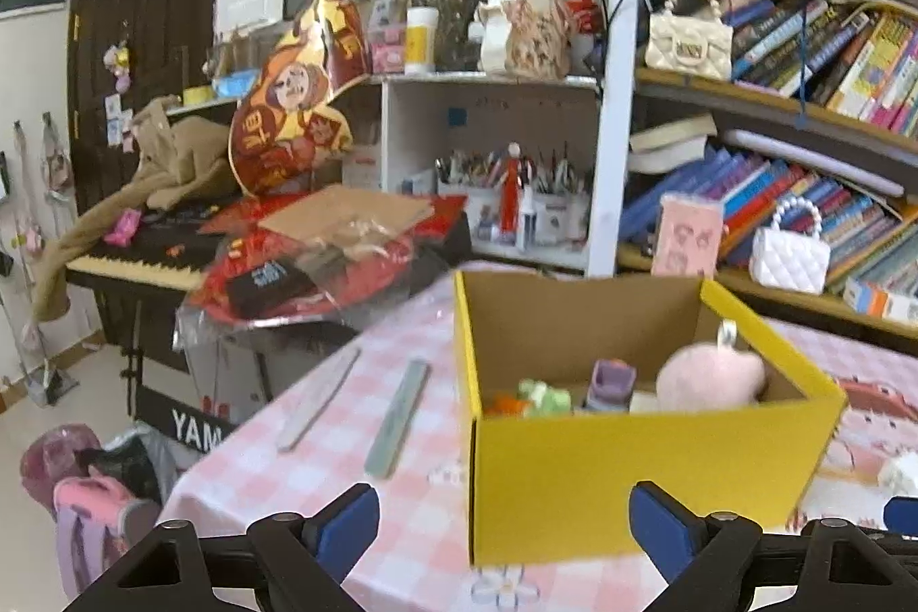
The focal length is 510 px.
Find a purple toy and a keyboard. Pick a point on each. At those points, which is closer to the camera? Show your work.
Purple toy: at (611, 379), depth ≈ 42.5 cm
Keyboard: at (140, 269), depth ≈ 72.2 cm
Comparison: 42.5 < 72.2
Closer to the camera: purple toy
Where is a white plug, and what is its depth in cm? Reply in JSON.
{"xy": [906, 474], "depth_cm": 33.4}
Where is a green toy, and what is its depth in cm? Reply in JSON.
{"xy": [545, 396], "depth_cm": 39.1}
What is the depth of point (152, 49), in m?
1.138
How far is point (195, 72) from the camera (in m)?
1.133
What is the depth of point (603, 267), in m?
0.742
